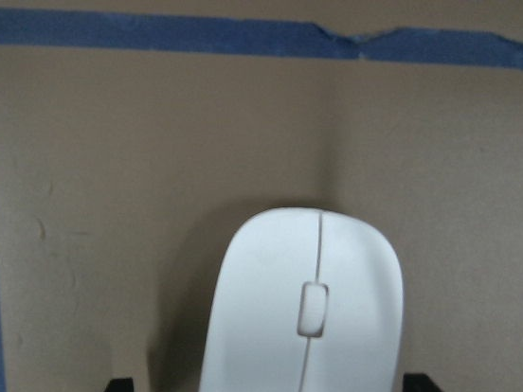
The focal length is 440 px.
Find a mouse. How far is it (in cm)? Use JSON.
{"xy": [299, 365], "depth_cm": 12.8}
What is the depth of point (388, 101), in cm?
13.3
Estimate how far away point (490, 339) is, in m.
0.15
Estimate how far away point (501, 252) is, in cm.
14.5
